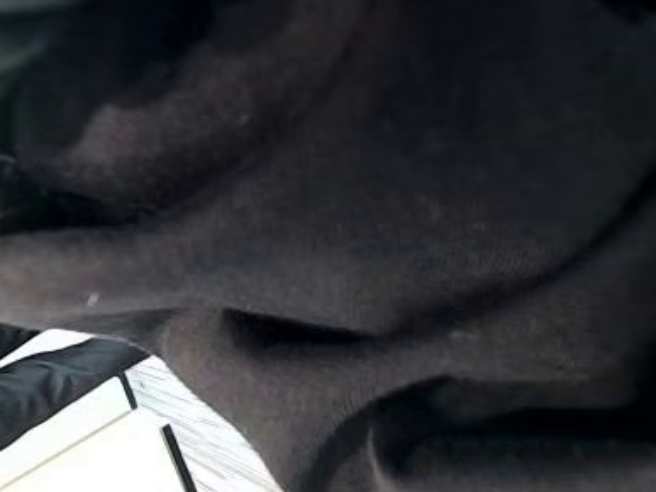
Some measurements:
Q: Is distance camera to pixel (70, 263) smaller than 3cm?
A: no
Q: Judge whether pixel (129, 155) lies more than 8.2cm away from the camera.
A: no
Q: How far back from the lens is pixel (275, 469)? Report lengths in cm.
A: approx. 7.6cm
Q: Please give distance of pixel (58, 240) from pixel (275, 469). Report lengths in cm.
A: approx. 4.5cm
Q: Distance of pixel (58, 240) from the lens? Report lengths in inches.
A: approx. 2.5in
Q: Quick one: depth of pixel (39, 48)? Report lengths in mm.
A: approx. 57mm
